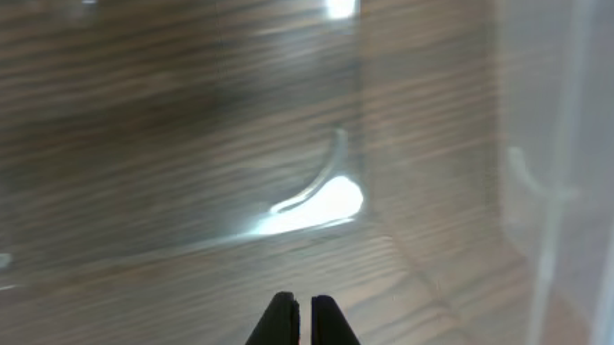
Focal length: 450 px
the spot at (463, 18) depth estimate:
14.3 cm.
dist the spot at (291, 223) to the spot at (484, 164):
7.5 cm.
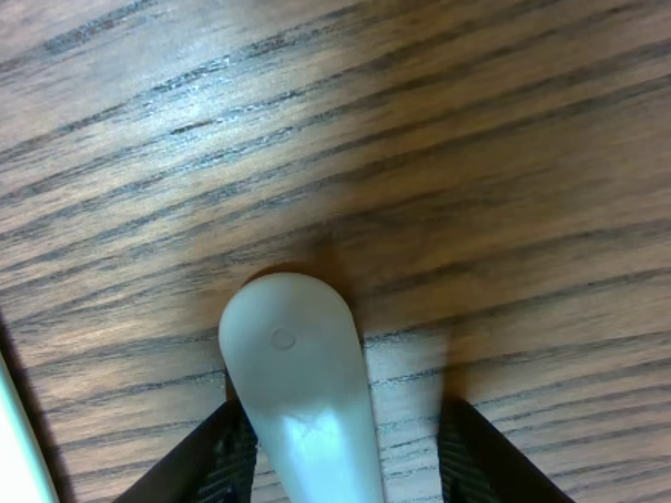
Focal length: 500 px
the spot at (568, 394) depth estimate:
9.2 cm.
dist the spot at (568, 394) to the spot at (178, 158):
8.0 cm.
